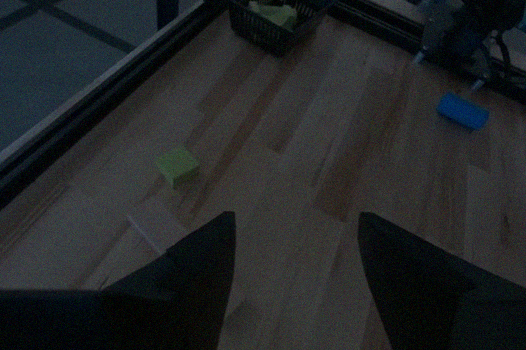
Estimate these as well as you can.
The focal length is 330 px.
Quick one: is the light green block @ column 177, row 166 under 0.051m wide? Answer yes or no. Yes
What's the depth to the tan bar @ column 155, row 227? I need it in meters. 0.280m
